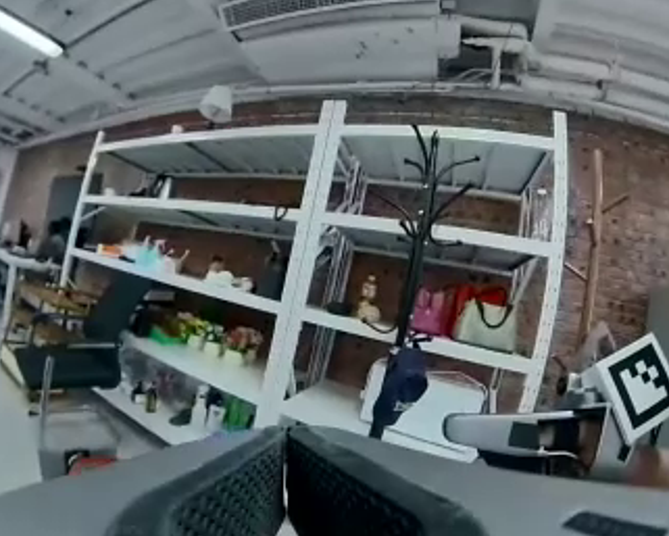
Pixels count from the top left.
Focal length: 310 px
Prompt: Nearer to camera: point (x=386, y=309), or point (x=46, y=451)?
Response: Point (x=46, y=451) is nearer.

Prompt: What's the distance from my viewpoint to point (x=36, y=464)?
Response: Roughly 0.96 m from the viewpoint.

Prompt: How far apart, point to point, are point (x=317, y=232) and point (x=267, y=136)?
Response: Looks like 0.62 m.

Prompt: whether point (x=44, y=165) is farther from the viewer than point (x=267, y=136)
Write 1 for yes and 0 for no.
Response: 1

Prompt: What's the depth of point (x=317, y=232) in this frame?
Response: About 1.39 m from the camera.

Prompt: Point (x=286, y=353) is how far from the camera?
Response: 1.34 m from the camera.

